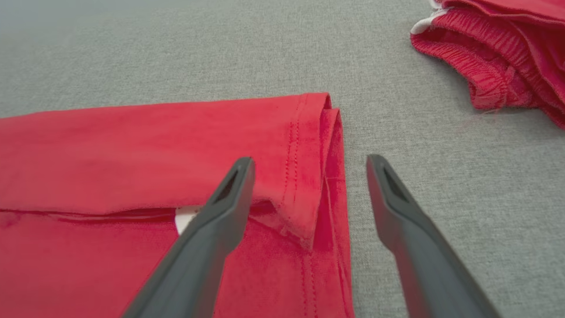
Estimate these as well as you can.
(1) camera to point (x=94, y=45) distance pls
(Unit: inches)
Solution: 11.9 in
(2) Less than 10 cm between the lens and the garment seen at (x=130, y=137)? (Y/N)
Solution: N
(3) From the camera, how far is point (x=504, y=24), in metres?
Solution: 0.155 m
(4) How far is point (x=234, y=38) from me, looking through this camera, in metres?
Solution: 0.266 m
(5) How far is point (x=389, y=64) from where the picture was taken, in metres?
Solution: 0.213 m
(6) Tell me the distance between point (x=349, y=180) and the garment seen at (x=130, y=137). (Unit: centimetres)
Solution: 14.6 cm
